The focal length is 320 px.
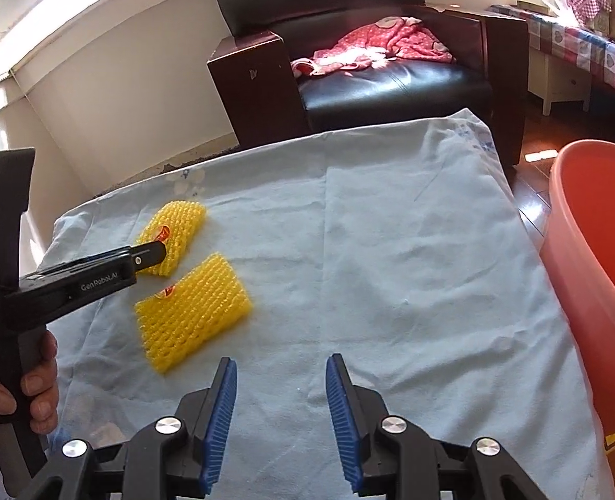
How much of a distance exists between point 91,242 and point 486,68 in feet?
3.241

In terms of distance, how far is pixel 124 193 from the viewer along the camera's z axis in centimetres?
34.0

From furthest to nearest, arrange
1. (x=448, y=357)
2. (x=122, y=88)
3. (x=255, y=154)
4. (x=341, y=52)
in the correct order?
1. (x=122, y=88)
2. (x=341, y=52)
3. (x=255, y=154)
4. (x=448, y=357)

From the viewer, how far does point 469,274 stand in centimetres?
17.9

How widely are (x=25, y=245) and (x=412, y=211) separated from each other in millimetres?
1343

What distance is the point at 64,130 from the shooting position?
1.157 meters

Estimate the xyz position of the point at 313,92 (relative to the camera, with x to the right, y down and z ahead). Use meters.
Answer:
(0.024, -0.426, 0.795)

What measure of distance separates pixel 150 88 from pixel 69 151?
547mm

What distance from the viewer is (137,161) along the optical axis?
1431 millimetres

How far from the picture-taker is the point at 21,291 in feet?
0.357

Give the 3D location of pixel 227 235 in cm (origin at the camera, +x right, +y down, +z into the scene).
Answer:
(-6.6, -1.3, 25.9)

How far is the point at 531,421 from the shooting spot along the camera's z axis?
108mm

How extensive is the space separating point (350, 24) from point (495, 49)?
1.805 ft

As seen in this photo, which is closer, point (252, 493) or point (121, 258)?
point (252, 493)

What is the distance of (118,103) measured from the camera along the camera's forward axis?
118.0 cm

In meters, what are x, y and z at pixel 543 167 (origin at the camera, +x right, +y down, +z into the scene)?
(0.885, -0.331, 0.931)

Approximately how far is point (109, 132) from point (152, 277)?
4.725 feet

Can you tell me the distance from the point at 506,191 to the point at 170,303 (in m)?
0.255

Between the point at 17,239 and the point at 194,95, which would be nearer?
the point at 17,239

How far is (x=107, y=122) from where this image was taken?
1224mm

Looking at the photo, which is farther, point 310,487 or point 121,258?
point 121,258

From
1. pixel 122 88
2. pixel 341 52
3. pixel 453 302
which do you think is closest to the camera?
pixel 453 302

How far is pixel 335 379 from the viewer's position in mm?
103
